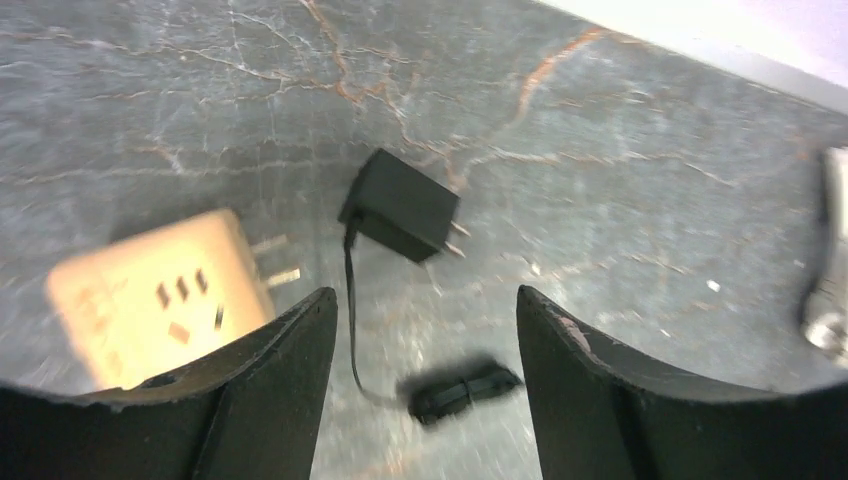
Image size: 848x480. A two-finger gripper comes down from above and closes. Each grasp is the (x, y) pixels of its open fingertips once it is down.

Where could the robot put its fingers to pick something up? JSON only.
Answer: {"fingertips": [[328, 181], [451, 242]]}

